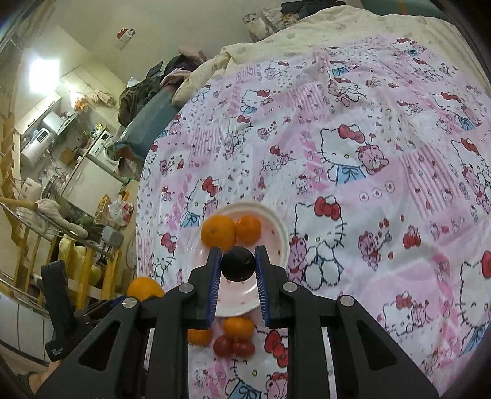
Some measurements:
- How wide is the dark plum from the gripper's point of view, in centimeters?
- About 2.2 cm.
